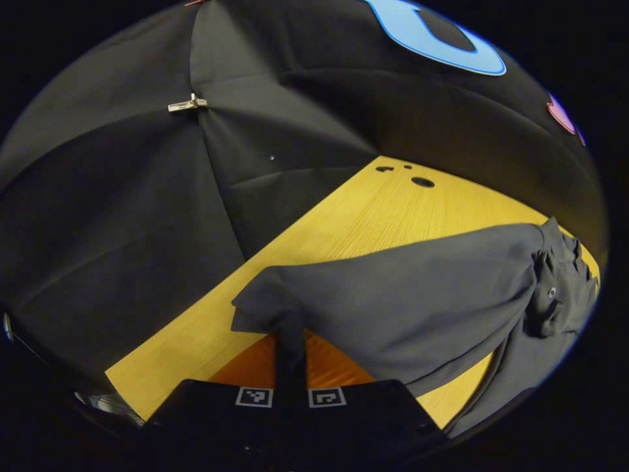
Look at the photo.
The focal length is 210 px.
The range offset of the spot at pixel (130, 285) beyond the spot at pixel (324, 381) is 0.284 metres.
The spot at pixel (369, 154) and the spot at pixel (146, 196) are 0.585 metres apart.
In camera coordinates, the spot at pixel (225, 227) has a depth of 0.548 metres.
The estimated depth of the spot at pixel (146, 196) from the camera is 0.359 metres.
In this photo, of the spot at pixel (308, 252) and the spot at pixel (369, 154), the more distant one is the spot at pixel (369, 154).
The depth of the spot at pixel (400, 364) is 0.122 metres.
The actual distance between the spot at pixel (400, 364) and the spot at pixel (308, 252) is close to 0.166 metres.
